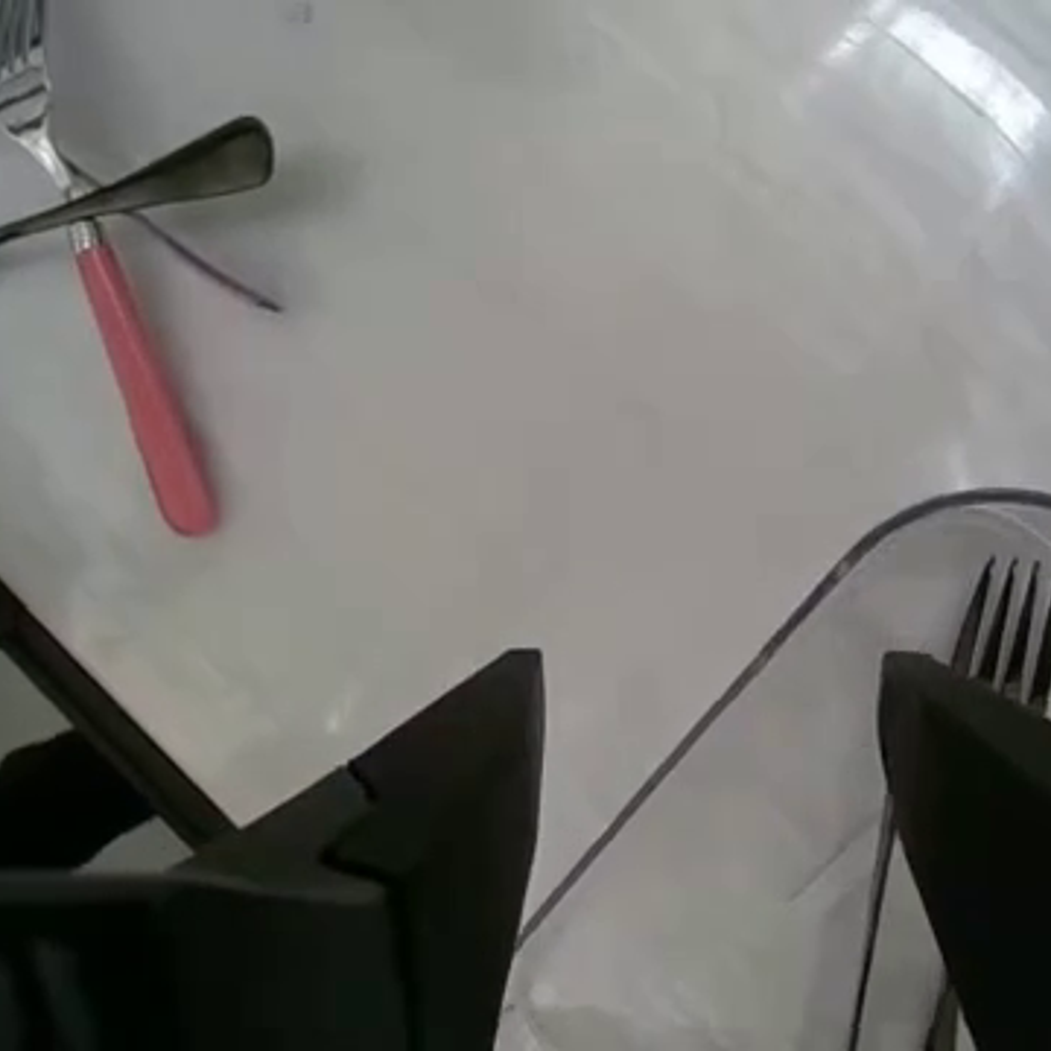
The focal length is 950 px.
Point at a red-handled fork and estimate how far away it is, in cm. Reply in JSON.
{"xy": [16, 83], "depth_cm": 31.0}
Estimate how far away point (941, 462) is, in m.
0.240
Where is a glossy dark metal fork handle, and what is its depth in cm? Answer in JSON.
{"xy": [217, 164], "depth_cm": 27.9}
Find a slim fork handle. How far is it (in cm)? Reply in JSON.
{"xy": [159, 424], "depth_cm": 31.2}
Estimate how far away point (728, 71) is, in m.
0.248
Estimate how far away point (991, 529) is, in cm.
23.8
